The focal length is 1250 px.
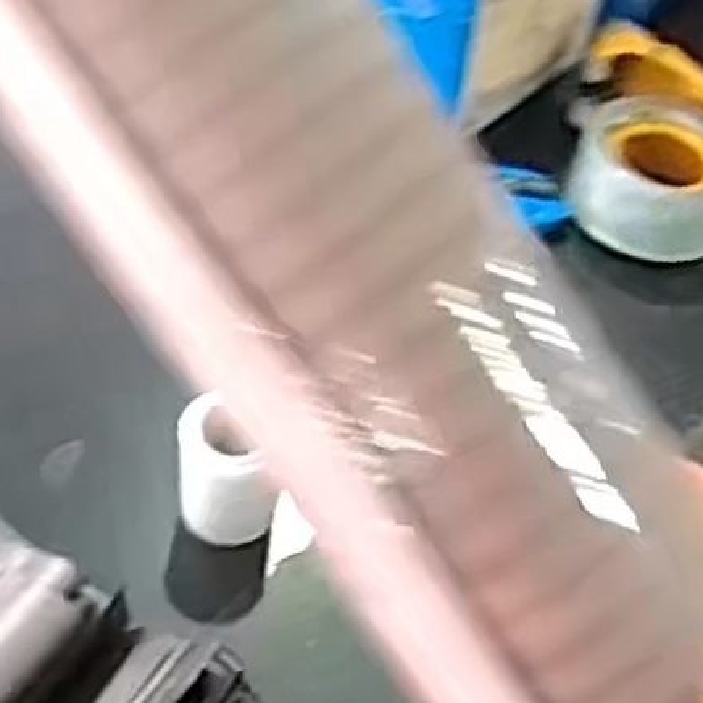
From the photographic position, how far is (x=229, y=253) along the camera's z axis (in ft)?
0.913

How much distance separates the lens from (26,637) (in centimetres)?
52.8

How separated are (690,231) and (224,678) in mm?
434

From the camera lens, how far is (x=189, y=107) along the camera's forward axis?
0.276 m

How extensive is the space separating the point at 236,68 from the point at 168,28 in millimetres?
17

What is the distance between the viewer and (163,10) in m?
0.272

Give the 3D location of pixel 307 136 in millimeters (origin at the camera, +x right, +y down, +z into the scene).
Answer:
(-10, -47, 276)

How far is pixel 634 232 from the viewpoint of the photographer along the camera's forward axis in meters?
0.789

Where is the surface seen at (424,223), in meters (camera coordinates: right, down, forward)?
(0.017, -0.029, 0.290)

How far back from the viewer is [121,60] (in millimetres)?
274

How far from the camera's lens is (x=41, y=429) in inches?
25.66

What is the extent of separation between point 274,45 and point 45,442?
419 millimetres

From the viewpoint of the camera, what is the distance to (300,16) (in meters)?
0.272

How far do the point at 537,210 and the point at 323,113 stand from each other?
20.95 inches

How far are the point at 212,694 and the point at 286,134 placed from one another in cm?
30.9

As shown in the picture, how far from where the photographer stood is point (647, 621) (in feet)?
0.979

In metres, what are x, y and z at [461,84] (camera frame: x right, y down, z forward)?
(0.067, -0.164, 0.783)
